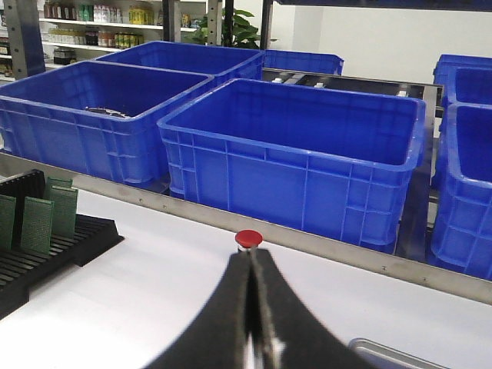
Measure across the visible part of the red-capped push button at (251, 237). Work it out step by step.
Physical size ≈ 3.5 cm
Edge pixels: (237, 242), (261, 234)
Size in pixels = √((261 - 237)² + (242 - 234)²) = 25 px
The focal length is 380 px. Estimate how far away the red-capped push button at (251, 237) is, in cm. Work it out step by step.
Distance from the camera = focal length · physical size / size in pixels = 380 · 3.5 / 25 = 53.2 cm
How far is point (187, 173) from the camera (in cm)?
68.7
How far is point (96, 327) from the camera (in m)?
0.46
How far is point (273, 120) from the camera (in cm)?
89.7
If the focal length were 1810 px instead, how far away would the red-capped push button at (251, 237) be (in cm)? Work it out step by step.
Distance from the camera = focal length · physical size / size in pixels = 1810 · 3.5 / 25 = 253.4 cm
